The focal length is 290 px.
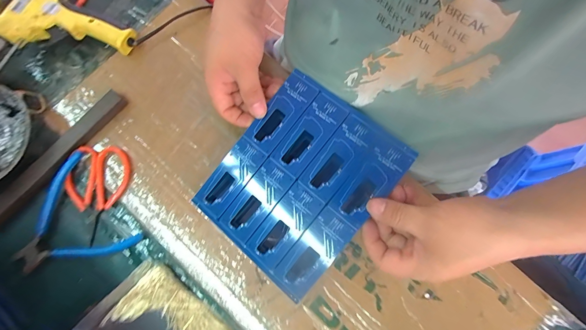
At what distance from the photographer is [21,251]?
33.9cm

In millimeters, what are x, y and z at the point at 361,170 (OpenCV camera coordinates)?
(70, 6, 300)

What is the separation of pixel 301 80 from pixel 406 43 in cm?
11.4

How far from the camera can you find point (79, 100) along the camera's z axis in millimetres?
381

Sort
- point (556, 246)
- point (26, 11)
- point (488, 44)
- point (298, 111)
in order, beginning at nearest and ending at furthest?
point (488, 44) → point (556, 246) → point (298, 111) → point (26, 11)

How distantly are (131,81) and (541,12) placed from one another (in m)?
0.416

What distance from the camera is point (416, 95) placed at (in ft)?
0.890

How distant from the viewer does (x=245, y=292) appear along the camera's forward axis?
0.336 m

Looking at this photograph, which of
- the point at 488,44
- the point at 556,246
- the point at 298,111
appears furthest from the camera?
the point at 298,111

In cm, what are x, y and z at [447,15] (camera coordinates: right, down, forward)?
(11.5, -11.2, 21.9)

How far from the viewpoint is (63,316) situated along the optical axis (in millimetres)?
333

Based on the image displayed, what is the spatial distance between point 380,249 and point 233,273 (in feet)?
0.557

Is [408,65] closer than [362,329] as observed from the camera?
Yes

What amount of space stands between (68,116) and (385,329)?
465 mm

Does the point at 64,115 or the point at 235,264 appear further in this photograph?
the point at 64,115

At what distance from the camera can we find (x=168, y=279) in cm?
33.5

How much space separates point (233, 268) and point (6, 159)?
304mm

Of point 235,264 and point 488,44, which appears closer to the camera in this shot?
point 488,44

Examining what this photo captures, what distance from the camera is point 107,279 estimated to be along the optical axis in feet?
1.119

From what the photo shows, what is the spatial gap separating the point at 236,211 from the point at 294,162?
3.32 inches

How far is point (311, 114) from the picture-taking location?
319mm

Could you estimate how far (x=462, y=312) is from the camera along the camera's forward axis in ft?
1.080

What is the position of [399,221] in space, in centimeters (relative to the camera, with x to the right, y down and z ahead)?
(9.6, 5.0, 26.4)
